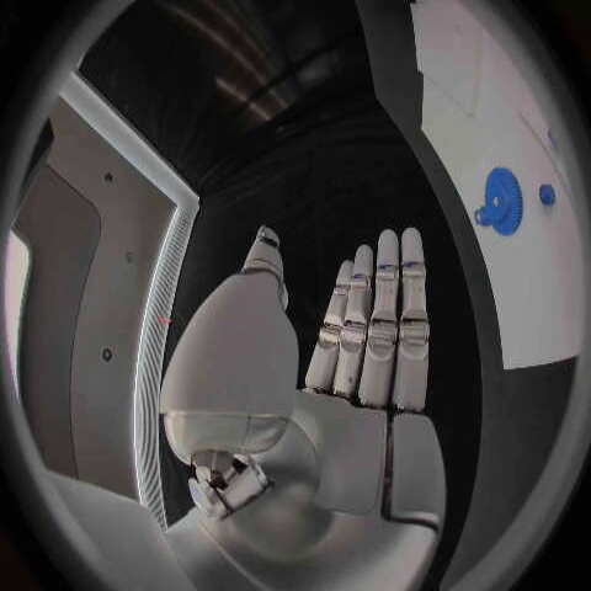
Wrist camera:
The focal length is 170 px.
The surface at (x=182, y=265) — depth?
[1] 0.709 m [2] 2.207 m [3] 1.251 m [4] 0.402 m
3
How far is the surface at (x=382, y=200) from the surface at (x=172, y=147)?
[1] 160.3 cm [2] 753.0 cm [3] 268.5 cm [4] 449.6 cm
1
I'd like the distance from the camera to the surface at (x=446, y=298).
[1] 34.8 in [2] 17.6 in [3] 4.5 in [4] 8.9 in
2
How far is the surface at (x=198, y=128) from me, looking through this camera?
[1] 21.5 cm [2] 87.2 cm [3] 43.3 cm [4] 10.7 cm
2
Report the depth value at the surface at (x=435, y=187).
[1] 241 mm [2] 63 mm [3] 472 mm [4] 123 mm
1
